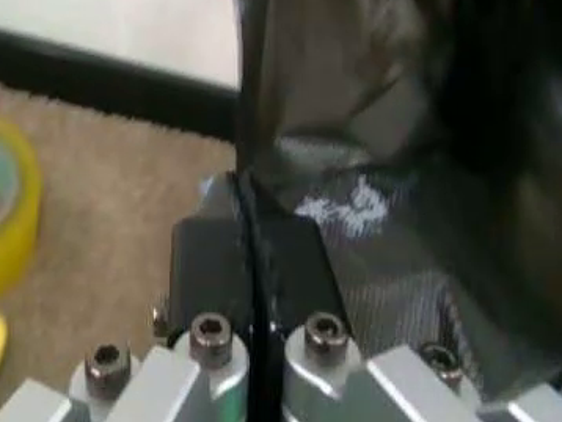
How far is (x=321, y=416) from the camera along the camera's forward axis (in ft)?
0.302

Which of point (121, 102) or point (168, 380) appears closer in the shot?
point (168, 380)

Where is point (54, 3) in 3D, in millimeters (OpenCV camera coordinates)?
(-204, -141, 432)

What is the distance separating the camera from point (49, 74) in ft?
1.524

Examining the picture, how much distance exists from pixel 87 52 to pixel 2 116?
9.3cm

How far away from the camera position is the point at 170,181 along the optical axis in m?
0.497

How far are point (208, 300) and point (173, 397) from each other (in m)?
0.027

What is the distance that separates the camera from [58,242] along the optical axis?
41.1 cm

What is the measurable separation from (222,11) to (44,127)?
0.190 metres

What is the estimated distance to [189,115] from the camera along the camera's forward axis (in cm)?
52.7

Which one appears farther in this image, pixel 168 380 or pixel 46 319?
pixel 46 319

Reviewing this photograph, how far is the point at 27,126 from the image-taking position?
0.454 m

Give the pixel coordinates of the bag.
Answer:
[368, 184]

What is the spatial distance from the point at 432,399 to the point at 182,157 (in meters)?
0.462

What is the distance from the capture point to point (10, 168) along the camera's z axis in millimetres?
384

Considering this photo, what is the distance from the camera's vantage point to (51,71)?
464 millimetres

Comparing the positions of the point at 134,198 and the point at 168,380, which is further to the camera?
the point at 134,198

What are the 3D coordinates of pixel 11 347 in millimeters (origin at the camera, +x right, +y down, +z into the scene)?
(-199, 77, 351)
